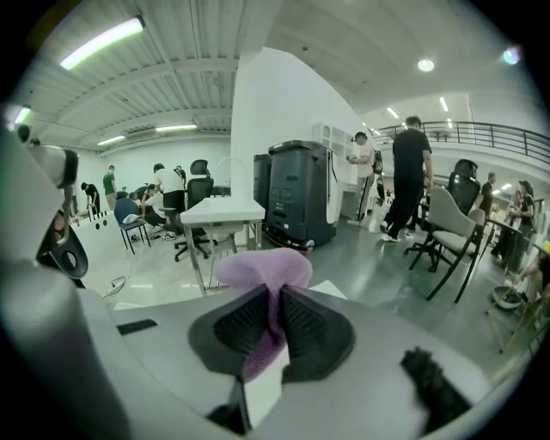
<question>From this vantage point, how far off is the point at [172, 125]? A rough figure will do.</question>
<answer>around 2.4 m</answer>
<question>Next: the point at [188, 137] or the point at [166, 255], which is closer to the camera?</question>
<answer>the point at [166, 255]</answer>
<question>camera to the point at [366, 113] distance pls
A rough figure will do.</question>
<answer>around 4.5 m</answer>
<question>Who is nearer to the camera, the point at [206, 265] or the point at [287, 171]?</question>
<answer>the point at [287, 171]</answer>
